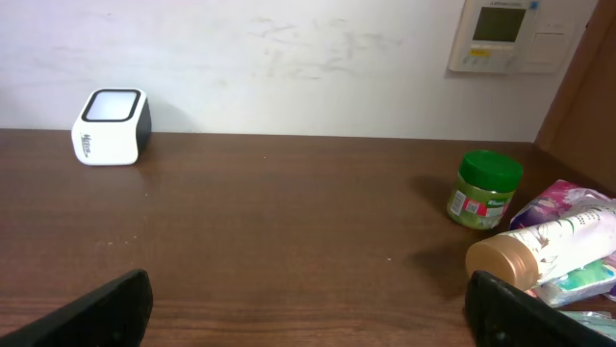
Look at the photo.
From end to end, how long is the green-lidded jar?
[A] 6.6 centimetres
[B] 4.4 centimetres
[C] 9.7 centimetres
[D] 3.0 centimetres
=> C
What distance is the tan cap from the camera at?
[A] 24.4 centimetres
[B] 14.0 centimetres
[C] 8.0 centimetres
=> A
